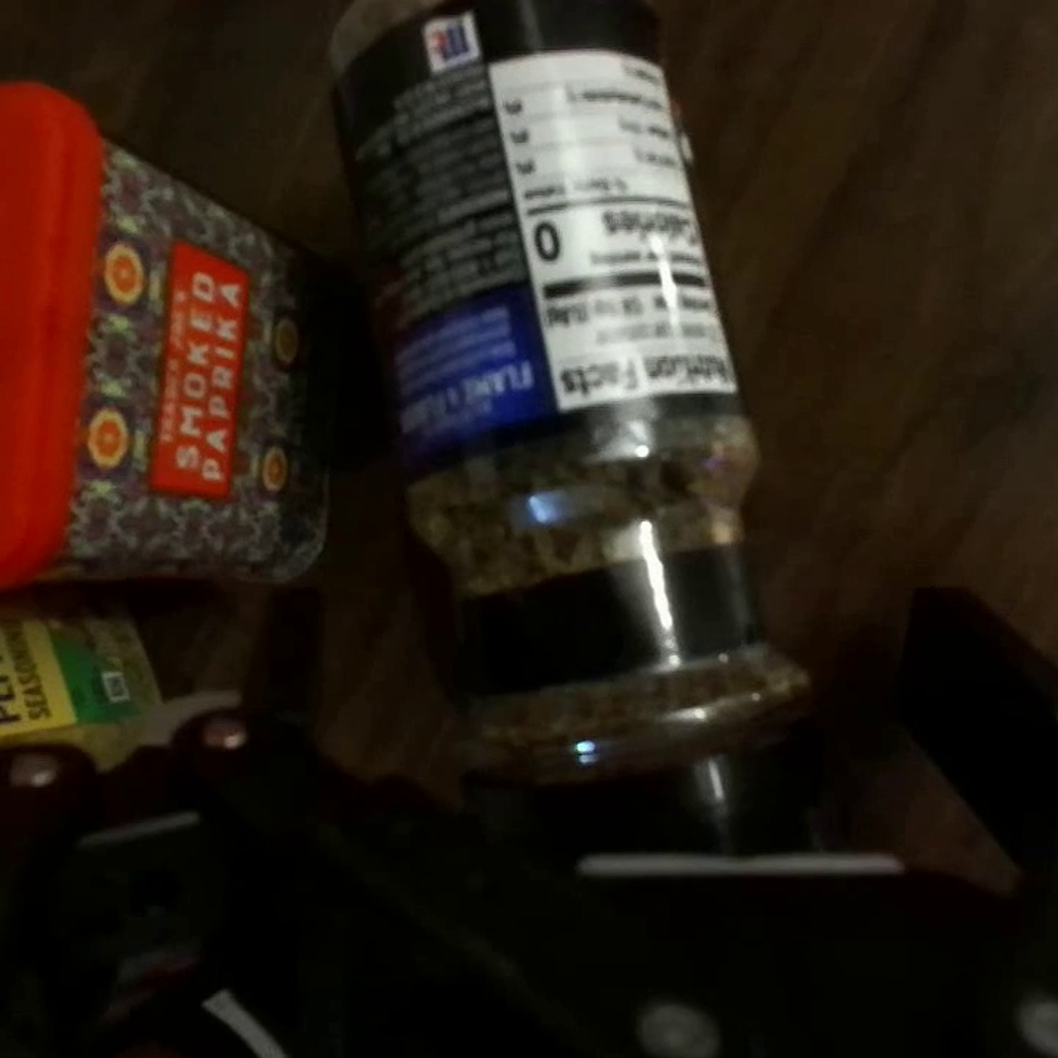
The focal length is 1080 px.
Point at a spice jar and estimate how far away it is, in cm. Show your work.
Location: (578, 445)
Edge pixels: (398, 408), (725, 339)
Size in pixels = sqrt((725 - 398)^2 + (408 - 339)^2) = 334 px
True size: about 4.5 cm
Depth = focal length * true size / size in pixels = 1080 * 4.5 / 334 = 14.6 cm
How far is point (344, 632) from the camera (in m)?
0.205
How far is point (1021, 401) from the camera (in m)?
0.163
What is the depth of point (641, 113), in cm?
14.5
